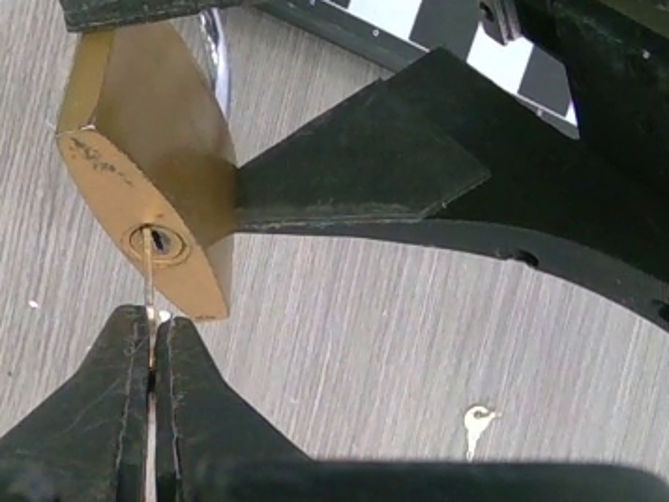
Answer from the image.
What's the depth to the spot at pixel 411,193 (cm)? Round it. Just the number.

20

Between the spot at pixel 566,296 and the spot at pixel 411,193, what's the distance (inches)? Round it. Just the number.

13

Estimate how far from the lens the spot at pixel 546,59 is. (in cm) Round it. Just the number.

44

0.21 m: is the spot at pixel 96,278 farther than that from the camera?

yes

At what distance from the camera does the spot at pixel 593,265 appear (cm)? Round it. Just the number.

18

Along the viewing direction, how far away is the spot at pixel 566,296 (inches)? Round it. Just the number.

20

